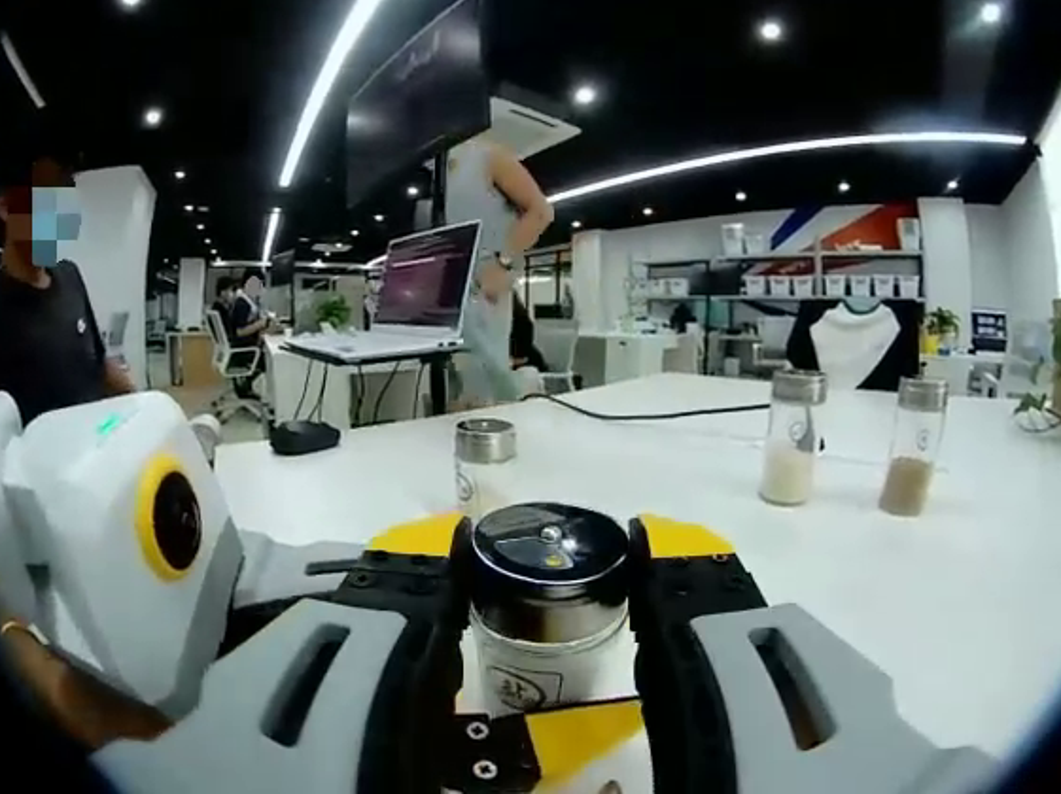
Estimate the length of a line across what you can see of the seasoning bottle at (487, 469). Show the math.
True span ≈ 4.1 cm
Opposite edges: (456, 469), (513, 469)
Span in the image = 513 - 456 = 57 px
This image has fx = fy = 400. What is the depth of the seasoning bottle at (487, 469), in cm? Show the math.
Depth = focal length × true span / span in the image = 400 × 4.1 / 57 = 28.8 cm
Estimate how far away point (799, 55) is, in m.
2.014
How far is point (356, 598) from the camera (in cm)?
6.2
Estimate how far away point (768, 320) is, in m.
4.210
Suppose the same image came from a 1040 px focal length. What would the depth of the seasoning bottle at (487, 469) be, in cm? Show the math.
Depth = focal length × true span / span in the image = 1040 × 4.1 / 57 = 74.8 cm
